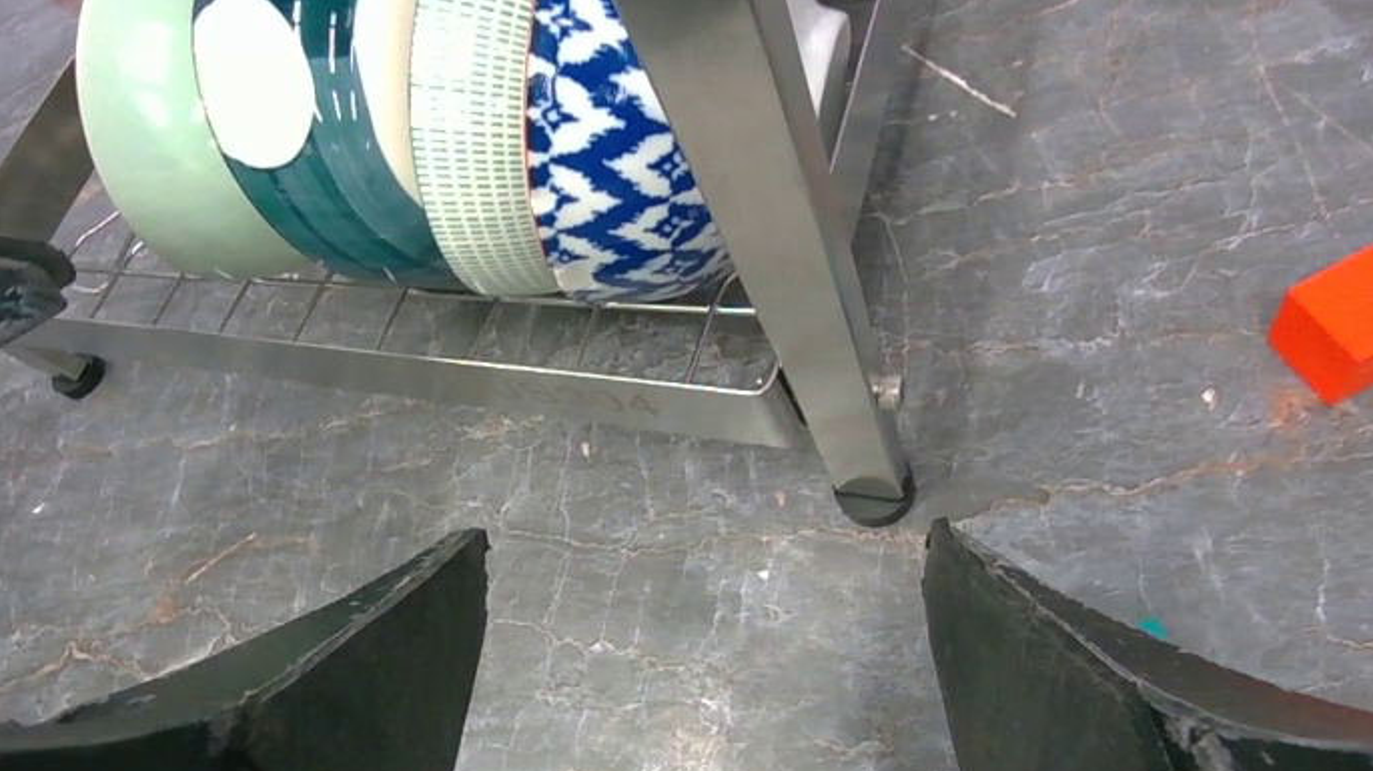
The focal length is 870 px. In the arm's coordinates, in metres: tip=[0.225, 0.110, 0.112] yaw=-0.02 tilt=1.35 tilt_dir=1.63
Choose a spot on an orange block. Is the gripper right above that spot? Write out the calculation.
Orange block: at (1363, 317)
Where the gripper would land: (832, 668)
Offset right in the image ≈ 0.141 m
Offset up in the image ≈ 0.070 m
Image right, in the arm's axes = (cos(yaw), sin(yaw)) = (cos(-0.02), sin(-0.02)) = (1.000, -0.020)
Image up, in the arm's axes = (-sin(yaw), cos(yaw)) = (0.020, 1.000)
Move = offset right × image right + offset up × image up = 0.141 × (1.000, -0.020) + 0.070 × (0.020, 1.000) = (0.142, 0.067) m
New position = tip + move = (0.225, 0.110) + (0.142, 0.067) = (0.367, 0.177) m
Distance to move = √(0.142² + 0.067²) = 0.157 m
Lined up (within 0.02 m)? 0.157 ≥ 0.02, so no
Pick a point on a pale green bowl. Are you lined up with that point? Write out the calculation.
Pale green bowl: at (171, 185)
Where the gripper would land: (832, 668)
Offset right in the image ≈ -0.151 m
Offset up in the image ≈ 0.118 m
Image right, in the arm's axes = (cos(yaw), sin(yaw)) = (cos(-0.02), sin(-0.02)) = (1.000, -0.020)
Image up, in the arm's axes = (-sin(yaw), cos(yaw)) = (0.020, 1.000)
Move = offset right × image right + offset up × image up = -0.151 × (1.000, -0.020) + 0.118 × (0.020, 1.000) = (-0.149, 0.121) m
New position = tip + move = (0.225, 0.110) + (-0.149, 0.121) = (0.076, 0.231) m
Distance to move = √((-0.149)² + 0.121²) = 0.192 m
Lined up (within 0.02 m)? 0.192 ≥ 0.02, so no
